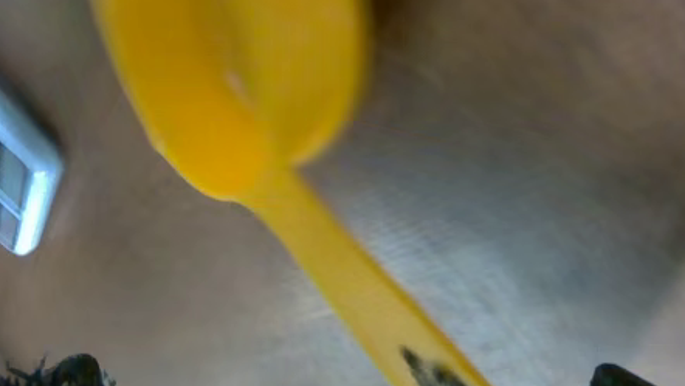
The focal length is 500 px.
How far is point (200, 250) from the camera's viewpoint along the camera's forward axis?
0.208 meters

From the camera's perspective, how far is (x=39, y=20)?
188 mm

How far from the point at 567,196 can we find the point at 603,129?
0.63 inches

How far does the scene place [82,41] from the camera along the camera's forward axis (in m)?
0.176

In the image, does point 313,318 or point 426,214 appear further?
point 313,318

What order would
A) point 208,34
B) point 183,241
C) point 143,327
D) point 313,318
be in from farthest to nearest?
point 143,327 → point 183,241 → point 313,318 → point 208,34

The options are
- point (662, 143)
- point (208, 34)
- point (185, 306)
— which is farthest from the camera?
point (185, 306)

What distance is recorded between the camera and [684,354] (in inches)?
4.00

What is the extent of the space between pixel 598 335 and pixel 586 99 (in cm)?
5.6

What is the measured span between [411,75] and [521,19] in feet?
0.085

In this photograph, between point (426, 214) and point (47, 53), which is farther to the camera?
point (47, 53)

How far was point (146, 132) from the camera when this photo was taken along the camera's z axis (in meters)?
0.183

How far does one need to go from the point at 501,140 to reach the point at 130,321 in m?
0.288

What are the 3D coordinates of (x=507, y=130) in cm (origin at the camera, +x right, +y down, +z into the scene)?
(3.3, -1.2, 10.0)

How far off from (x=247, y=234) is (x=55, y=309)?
340 millimetres

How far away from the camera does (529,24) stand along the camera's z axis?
0.087 m

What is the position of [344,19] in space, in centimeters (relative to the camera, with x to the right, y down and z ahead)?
(0.1, -3.5, 10.1)

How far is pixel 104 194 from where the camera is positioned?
9.32 inches

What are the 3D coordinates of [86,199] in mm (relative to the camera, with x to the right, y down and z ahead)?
(-129, 3, 254)

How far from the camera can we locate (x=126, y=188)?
220 millimetres

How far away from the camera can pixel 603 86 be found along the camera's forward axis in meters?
0.085

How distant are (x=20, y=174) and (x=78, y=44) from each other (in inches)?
3.78

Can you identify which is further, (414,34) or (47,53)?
(47,53)
